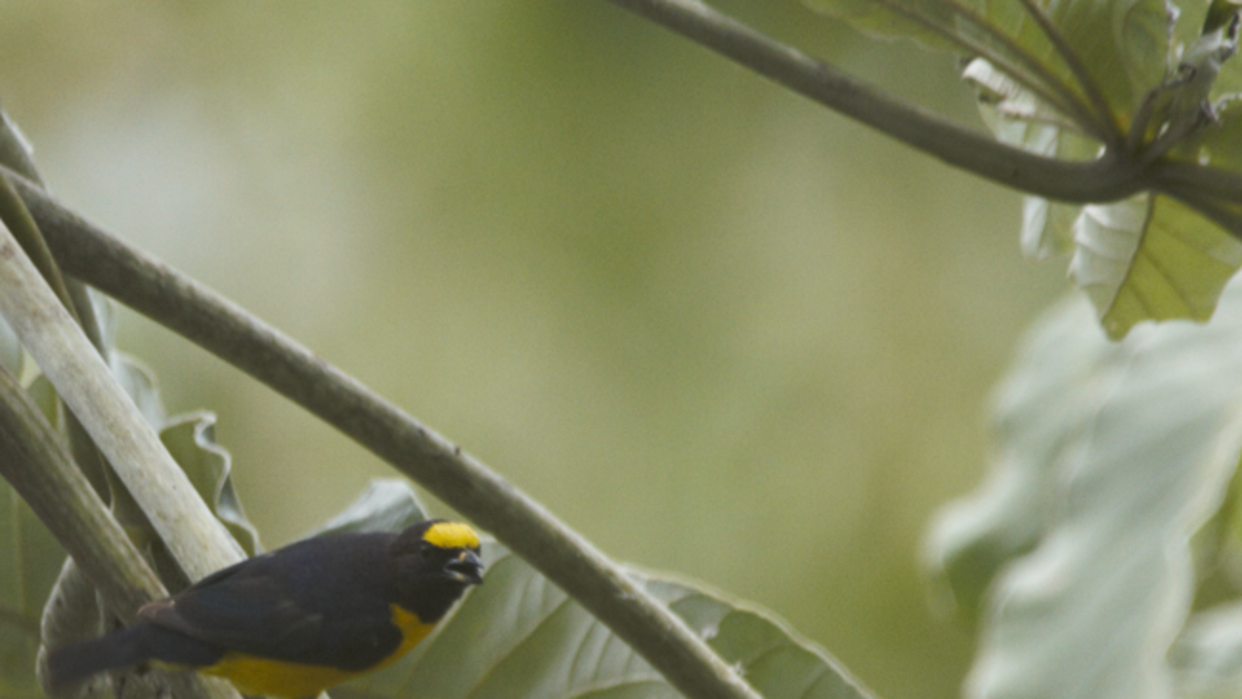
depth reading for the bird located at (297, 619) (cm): 62.5
